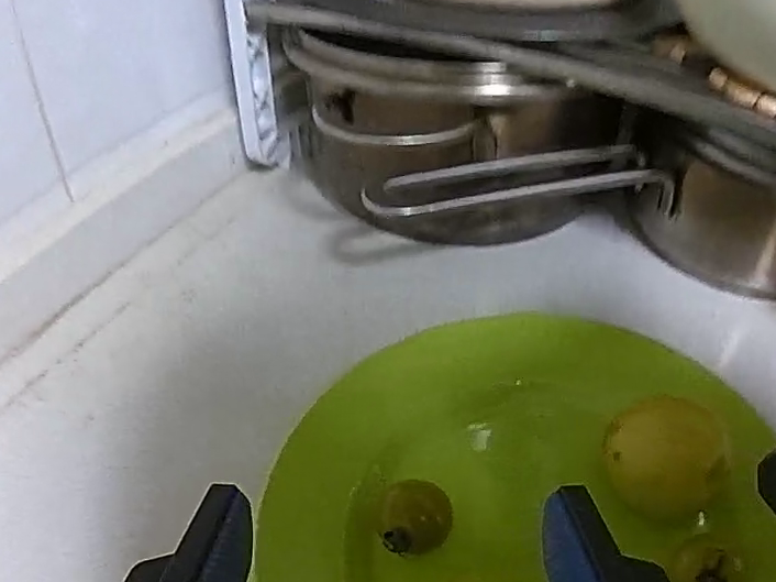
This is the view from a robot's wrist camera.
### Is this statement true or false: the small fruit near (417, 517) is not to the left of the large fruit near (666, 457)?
false

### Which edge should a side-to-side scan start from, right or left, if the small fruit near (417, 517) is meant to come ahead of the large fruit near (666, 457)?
left

